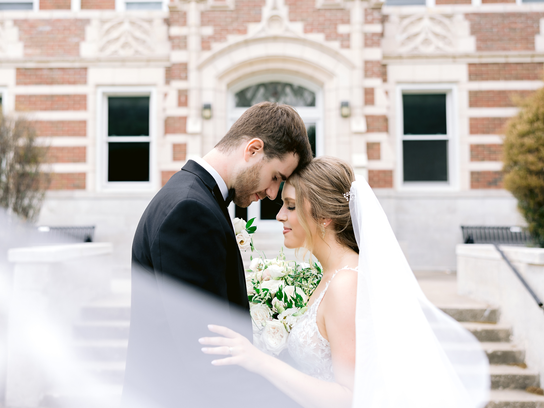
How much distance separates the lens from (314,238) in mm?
2296

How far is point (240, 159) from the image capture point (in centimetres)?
189

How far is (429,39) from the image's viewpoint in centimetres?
953

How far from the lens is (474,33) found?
9.58 m

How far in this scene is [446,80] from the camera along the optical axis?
378 inches

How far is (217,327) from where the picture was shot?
144 centimetres

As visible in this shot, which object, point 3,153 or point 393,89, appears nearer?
point 3,153

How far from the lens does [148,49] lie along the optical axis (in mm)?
9360

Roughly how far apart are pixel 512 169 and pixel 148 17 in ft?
27.2

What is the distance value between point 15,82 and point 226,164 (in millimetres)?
9854

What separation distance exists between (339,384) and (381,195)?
7539 millimetres

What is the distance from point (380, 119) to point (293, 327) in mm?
7725

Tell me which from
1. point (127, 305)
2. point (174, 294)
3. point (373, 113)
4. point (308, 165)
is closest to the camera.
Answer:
point (174, 294)

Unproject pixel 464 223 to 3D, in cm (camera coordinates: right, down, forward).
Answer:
(448, 47, 944)

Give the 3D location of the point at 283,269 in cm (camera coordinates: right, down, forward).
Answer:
(7, 42, 253)

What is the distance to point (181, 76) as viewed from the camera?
29.8ft

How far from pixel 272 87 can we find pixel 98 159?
4.51 m

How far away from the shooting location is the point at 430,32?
9.54 meters

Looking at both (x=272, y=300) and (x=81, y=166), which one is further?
(x=81, y=166)

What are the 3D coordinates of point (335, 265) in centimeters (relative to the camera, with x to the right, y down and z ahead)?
(36, 35, 225)

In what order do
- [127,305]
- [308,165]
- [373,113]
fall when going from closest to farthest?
1. [308,165]
2. [127,305]
3. [373,113]

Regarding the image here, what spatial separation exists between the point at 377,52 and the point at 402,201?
3444 mm
